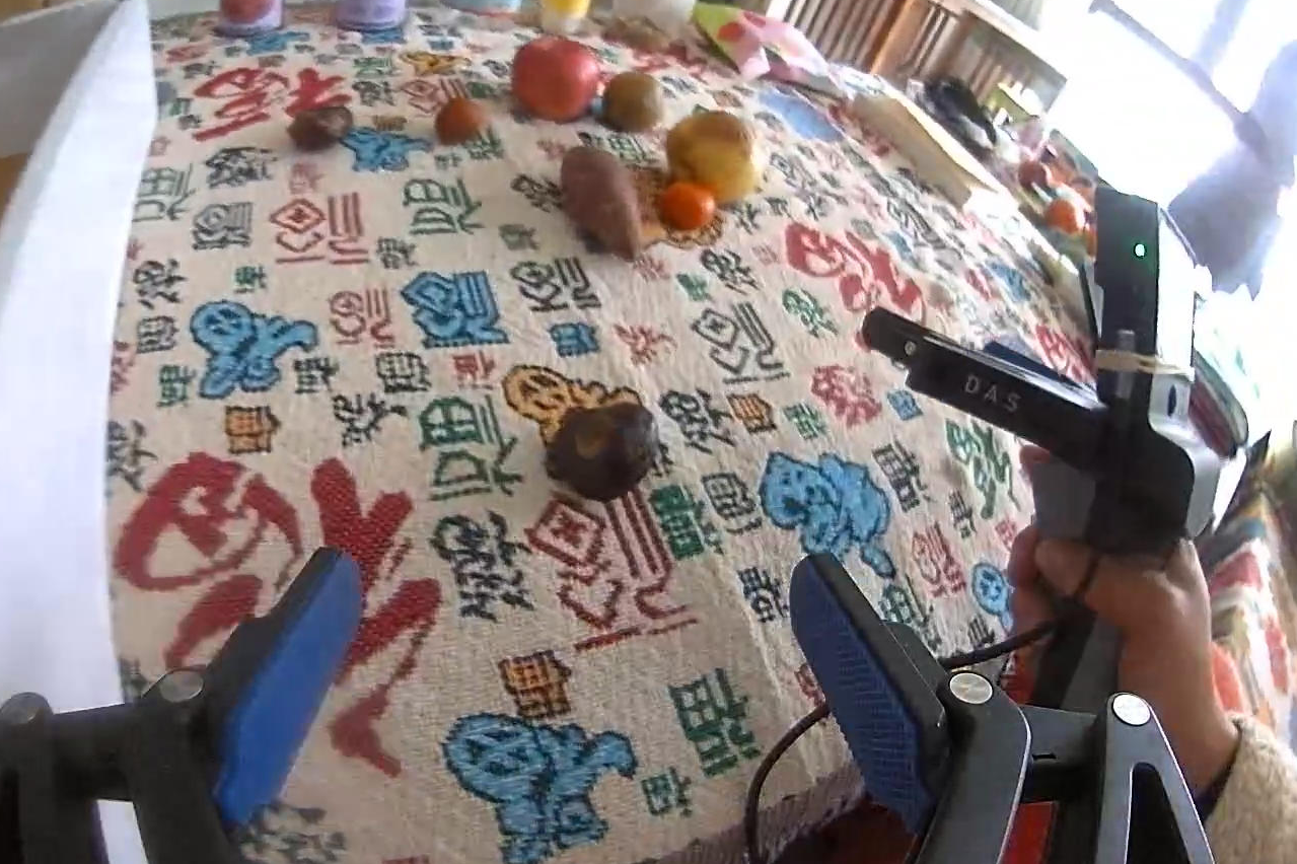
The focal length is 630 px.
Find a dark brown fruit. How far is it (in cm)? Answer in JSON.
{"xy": [602, 450], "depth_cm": 23.9}
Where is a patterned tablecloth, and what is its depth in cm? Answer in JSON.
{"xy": [398, 327], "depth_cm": 28.0}
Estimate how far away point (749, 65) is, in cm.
58.0
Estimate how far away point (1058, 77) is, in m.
2.10
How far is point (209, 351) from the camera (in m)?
0.24
